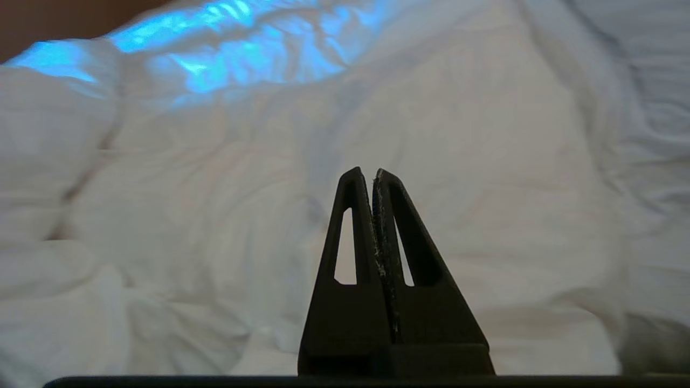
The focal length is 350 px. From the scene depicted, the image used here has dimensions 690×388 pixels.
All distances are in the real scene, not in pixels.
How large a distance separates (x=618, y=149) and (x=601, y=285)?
0.654 ft

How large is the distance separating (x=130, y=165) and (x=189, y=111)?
7.74 inches

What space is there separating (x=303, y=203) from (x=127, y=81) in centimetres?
76.9

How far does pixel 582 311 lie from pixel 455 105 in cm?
28.1

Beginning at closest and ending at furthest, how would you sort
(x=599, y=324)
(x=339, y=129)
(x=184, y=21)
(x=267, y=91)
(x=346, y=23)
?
(x=599, y=324) → (x=339, y=129) → (x=267, y=91) → (x=346, y=23) → (x=184, y=21)

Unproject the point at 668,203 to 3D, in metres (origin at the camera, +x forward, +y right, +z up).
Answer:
(0.412, 0.386, -0.010)

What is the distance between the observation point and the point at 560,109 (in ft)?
1.438

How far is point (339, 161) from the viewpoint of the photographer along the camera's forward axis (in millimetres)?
465

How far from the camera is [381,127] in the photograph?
18.65 inches

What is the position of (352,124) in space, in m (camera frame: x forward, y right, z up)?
(0.506, 0.008, 0.103)

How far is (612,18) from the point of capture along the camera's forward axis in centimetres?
50.9

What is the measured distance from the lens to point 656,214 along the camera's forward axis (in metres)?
0.413

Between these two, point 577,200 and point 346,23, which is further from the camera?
point 346,23

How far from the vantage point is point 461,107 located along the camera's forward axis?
0.461 meters

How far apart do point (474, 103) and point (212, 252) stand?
16.15 inches

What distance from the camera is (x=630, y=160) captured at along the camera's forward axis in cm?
42.7

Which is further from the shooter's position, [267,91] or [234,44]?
[234,44]

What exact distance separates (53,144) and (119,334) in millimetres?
321

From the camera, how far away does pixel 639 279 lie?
1.299 ft

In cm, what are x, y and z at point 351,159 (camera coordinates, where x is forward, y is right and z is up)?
(45.7, 0.7, 4.8)

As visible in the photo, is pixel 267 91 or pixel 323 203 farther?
pixel 267 91

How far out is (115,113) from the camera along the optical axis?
0.759 metres

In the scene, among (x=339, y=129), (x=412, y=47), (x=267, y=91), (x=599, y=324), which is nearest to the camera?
(x=599, y=324)
